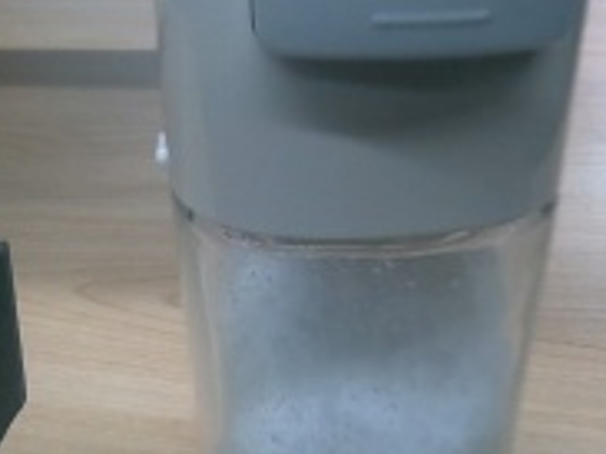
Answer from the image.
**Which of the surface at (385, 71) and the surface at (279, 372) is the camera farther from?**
The surface at (279, 372)

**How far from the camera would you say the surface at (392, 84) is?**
9.3 cm

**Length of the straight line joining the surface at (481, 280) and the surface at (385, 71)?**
3.9 cm

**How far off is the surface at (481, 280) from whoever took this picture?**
11.3 cm

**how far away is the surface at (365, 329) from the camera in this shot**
11.2 cm

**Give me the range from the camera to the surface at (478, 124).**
9.8 cm

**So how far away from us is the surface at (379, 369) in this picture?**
11.6 cm

